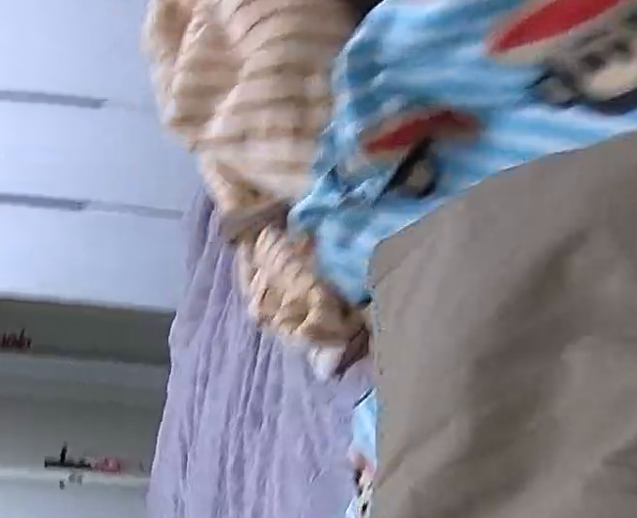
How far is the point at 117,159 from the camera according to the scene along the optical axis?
2.00m

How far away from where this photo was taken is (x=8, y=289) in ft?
6.88

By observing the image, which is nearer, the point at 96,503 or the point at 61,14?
the point at 61,14

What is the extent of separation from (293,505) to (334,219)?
0.41 metres

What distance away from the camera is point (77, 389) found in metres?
3.13

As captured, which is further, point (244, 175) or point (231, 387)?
point (231, 387)

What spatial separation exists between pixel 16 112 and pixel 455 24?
198.4 centimetres

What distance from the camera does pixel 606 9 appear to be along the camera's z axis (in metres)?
0.19

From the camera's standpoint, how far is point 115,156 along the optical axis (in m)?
1.99

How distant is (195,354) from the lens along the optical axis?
3.931 feet

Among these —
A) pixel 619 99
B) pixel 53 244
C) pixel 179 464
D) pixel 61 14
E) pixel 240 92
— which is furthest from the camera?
pixel 53 244

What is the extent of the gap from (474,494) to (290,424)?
1.899ft

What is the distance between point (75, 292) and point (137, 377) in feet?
4.64

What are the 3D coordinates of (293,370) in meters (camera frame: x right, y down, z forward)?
(-0.029, 0.126, 0.680)

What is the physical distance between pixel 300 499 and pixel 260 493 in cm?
12.6

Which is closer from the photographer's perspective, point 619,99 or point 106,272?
point 619,99

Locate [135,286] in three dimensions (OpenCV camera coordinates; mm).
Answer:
(-680, 78, 2203)

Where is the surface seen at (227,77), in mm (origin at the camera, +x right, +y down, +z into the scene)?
(-56, -115, 363)

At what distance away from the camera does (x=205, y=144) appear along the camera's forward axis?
0.38 m

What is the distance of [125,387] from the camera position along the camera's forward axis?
3301 mm

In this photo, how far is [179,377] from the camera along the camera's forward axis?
1.32 meters

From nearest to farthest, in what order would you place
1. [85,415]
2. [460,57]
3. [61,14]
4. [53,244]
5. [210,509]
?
[460,57], [210,509], [61,14], [53,244], [85,415]

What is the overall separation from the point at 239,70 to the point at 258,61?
0.95 inches
